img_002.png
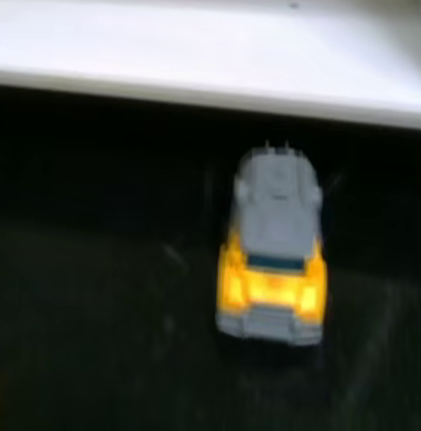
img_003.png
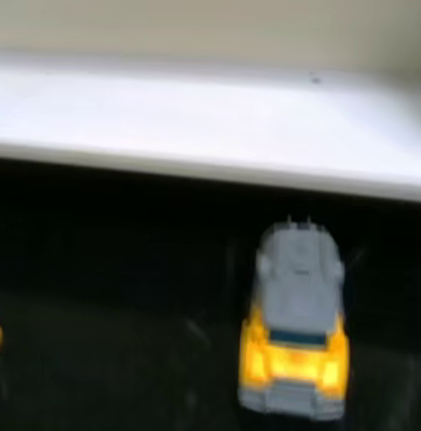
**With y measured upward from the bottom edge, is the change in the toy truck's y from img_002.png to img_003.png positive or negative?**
negative

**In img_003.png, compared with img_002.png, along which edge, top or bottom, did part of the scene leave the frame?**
bottom

